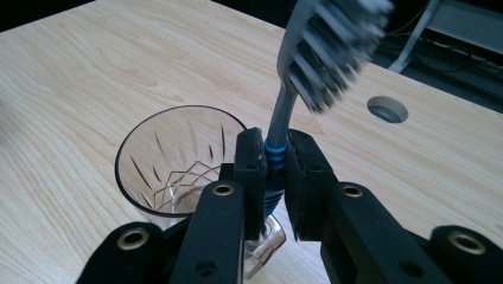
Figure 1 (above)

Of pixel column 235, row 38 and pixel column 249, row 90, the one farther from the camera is pixel column 235, row 38.
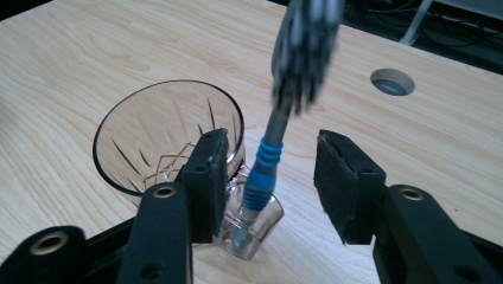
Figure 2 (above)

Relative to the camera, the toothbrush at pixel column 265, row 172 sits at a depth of 9.5 centimeters.
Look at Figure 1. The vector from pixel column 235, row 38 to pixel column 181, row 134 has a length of 29.1 centimeters.
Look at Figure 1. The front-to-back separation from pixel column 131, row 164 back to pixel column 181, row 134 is 2.6 centimeters.
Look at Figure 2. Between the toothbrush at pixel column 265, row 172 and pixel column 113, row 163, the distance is 9.0 centimeters.
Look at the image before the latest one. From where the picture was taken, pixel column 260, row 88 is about 34.0 centimeters away.
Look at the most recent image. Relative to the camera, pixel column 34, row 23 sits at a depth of 40.2 centimeters.
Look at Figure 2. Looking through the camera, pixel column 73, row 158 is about 24.6 centimeters away.
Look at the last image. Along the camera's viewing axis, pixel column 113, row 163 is 13.8 centimeters out.
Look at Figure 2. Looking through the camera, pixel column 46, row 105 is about 29.2 centimeters away.
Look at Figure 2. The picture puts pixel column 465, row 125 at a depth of 26.1 centimeters.
